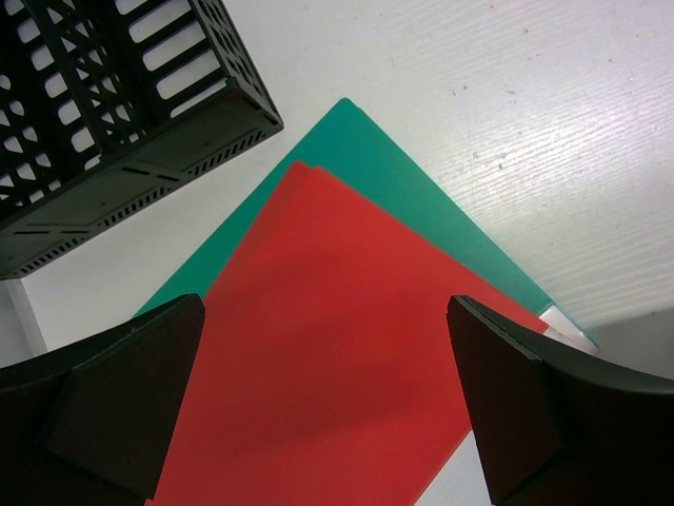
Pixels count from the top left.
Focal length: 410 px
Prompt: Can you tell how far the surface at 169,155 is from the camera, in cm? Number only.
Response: 25.0

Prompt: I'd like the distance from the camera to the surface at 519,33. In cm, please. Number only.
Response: 27.0

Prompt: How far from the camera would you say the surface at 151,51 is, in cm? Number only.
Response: 31.0

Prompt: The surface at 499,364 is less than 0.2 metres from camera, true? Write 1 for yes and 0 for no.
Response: 1

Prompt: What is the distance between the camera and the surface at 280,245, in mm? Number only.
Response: 295

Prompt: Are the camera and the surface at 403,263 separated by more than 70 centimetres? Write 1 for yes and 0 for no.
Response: 0

